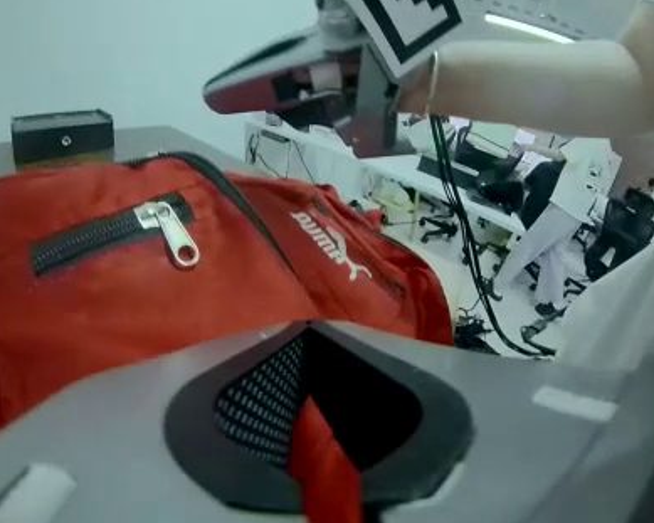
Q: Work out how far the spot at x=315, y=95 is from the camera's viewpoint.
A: roughly 0.154 m
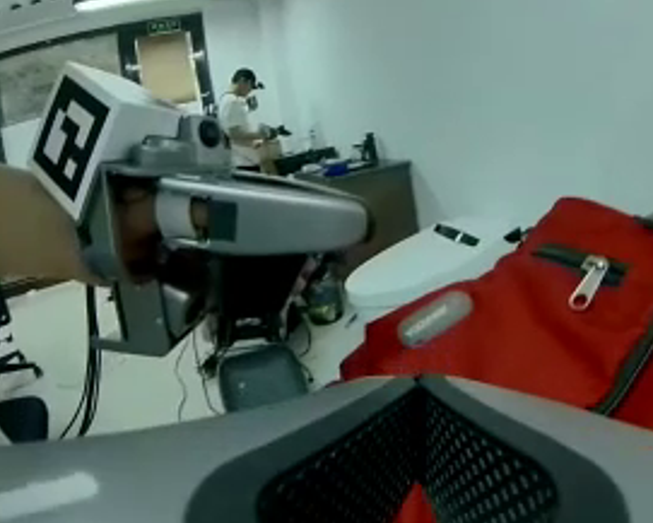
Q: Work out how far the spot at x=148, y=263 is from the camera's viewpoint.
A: roughly 0.198 m
